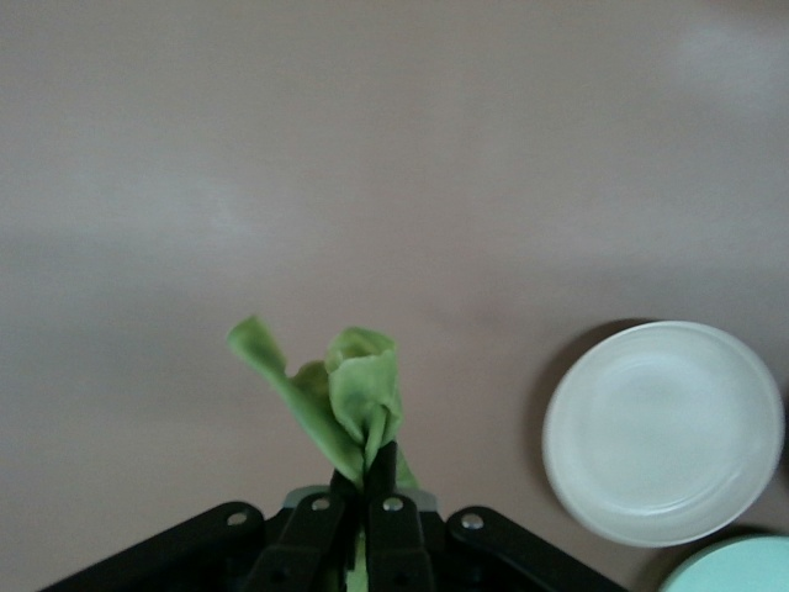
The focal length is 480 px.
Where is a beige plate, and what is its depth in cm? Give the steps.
Pixel: (663, 433)
Endpoints: (663, 321), (663, 546)
Span in the image = 546 - 321 = 225 px
Physical span: about 19.8 cm
Distance from the camera = focal length * physical span / span in the image = 480 * 19.8 / 225 = 42.2 cm
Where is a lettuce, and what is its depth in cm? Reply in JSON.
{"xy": [353, 395], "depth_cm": 14.3}
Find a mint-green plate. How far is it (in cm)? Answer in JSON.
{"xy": [740, 570], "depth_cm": 42.8}
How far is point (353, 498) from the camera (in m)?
0.131
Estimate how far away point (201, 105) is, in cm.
39.9
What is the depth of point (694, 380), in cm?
41.2
